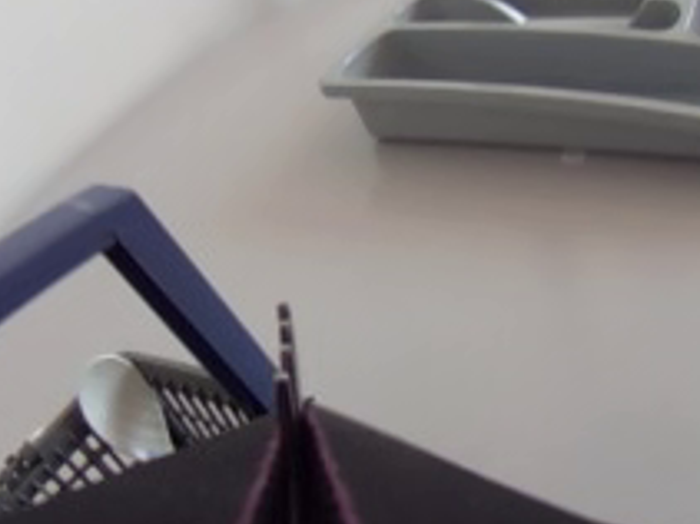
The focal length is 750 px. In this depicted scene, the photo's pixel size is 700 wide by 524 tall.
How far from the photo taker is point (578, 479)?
295 mm

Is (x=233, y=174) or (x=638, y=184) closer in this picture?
(x=638, y=184)

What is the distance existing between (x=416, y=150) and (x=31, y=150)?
40.0cm

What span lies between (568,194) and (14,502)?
1.121 feet

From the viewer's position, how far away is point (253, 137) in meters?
0.623

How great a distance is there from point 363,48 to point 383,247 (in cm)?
17.6

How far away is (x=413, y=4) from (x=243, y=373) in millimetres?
467

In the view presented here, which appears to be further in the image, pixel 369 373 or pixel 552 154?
pixel 552 154

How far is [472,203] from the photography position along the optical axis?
46.0cm

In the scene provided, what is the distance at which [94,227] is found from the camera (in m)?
0.154

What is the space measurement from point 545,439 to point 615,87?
0.274 metres

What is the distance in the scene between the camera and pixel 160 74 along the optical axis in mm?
811

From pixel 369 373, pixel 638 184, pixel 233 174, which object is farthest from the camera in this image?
pixel 233 174

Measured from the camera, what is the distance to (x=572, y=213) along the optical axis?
16.57 inches

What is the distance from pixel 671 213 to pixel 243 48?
0.545 m

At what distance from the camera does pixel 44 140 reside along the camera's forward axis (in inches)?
27.64

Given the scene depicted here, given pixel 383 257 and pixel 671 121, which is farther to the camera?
pixel 383 257

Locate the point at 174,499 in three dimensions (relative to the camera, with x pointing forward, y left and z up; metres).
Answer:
(0.065, 0.016, -0.022)

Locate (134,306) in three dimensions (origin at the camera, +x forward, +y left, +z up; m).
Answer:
(0.493, 0.145, -0.031)

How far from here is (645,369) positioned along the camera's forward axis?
0.323 m

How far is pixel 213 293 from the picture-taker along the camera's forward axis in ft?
0.610

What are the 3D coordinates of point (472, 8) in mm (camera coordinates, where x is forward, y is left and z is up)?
(579, -101, 204)

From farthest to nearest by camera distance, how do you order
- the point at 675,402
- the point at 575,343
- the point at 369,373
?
the point at 369,373 > the point at 575,343 > the point at 675,402
